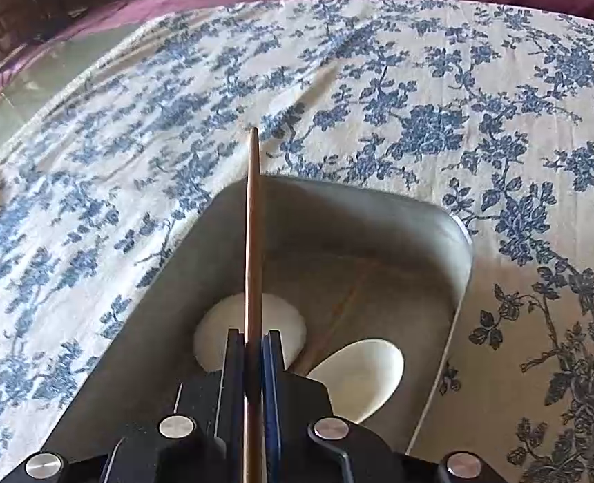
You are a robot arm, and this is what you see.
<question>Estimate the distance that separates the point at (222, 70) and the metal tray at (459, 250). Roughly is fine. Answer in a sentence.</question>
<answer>I get 34 cm.</answer>
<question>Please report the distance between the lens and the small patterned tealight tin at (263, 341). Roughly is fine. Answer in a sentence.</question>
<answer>The camera can't see the small patterned tealight tin from here.</answer>
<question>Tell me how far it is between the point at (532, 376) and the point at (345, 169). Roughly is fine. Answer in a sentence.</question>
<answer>I get 17 cm.</answer>
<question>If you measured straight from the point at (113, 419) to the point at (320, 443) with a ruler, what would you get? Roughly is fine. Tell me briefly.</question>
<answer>13 cm or so.</answer>
